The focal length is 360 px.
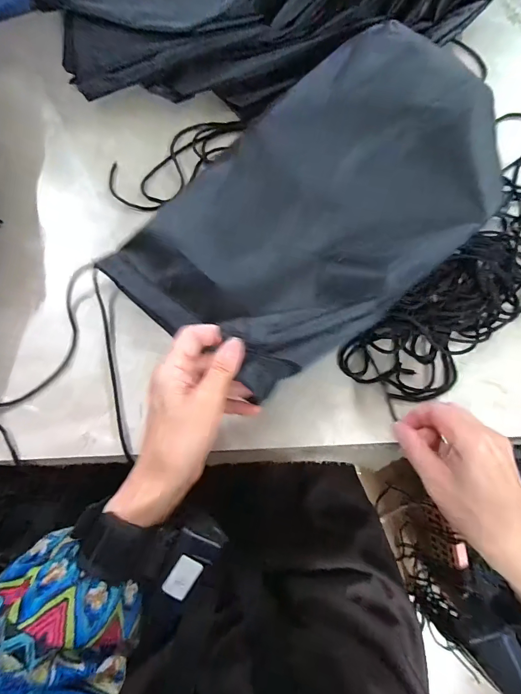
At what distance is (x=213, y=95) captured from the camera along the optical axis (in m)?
0.446

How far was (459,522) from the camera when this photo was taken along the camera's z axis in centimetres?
25.2

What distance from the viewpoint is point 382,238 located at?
330 millimetres

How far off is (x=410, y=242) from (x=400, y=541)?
87.2cm

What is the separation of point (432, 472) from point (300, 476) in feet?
0.893

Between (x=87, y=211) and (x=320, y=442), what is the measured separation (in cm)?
36.3

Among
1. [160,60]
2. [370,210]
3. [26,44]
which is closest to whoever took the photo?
[370,210]

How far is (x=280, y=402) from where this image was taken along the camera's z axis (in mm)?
352

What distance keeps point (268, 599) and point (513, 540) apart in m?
0.293

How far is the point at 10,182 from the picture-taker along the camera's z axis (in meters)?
0.425

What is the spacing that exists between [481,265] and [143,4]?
0.521m

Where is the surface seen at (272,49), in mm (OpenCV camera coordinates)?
(14, -360, 418)

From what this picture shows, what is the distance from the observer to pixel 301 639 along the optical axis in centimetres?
40.5

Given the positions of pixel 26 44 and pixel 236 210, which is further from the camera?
pixel 26 44

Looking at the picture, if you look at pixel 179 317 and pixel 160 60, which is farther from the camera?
pixel 160 60

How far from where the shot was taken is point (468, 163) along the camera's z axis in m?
0.317

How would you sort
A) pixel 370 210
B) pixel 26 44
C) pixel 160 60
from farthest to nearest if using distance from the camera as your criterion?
pixel 26 44 → pixel 160 60 → pixel 370 210

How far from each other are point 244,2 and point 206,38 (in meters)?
0.056

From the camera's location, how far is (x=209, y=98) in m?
0.445

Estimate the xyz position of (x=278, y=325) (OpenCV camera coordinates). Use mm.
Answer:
(16, -19, 306)

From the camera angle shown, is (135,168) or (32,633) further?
(135,168)

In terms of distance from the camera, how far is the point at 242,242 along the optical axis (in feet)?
1.173

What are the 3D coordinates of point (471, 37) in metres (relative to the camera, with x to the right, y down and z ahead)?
(0.295, -0.433, 0.474)
